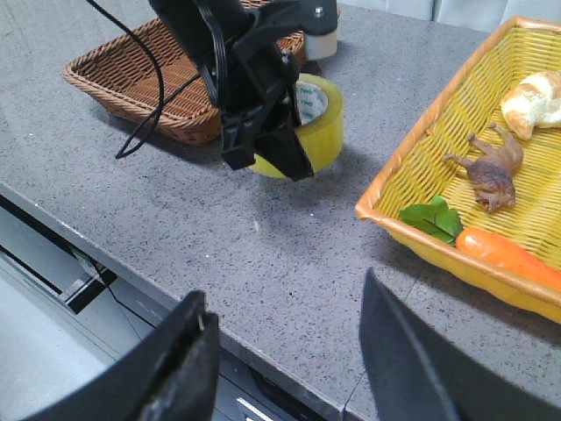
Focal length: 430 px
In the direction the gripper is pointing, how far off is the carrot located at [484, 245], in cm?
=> 21.6
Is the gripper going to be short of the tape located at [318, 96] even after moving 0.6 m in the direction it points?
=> no
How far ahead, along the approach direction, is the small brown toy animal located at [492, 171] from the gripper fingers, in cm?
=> 29.8
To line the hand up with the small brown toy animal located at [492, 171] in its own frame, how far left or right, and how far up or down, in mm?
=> 197 right / 48 down
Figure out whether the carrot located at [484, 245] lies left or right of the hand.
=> right
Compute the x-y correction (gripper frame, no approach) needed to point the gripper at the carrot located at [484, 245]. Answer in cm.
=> 16.0 right / 8.5 down
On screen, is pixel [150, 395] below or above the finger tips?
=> below
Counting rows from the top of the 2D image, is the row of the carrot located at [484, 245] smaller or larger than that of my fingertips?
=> smaller
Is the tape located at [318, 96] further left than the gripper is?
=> no
